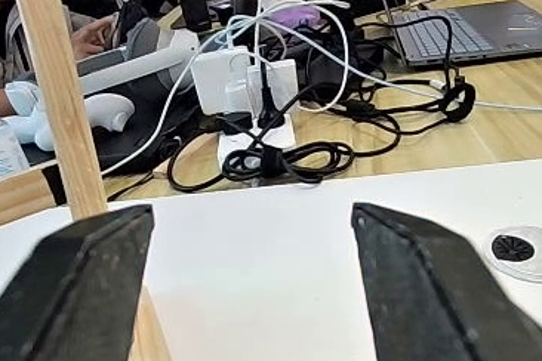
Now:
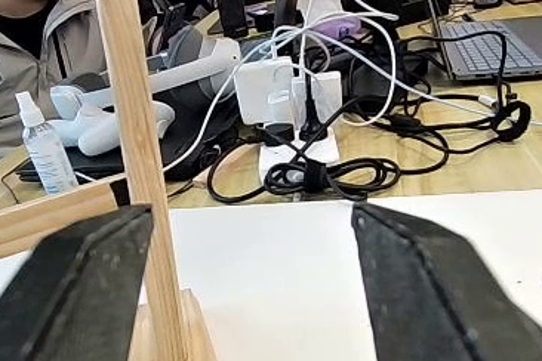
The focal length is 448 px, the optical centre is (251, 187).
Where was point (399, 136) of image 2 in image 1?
[354, 121]
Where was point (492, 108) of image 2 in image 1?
[441, 91]
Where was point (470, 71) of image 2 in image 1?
[422, 57]
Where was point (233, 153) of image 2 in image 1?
[192, 143]
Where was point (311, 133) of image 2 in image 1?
[268, 121]
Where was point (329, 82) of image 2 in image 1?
[284, 69]
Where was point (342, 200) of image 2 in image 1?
[298, 183]
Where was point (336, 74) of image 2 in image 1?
[291, 62]
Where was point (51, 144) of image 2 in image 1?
[5, 140]
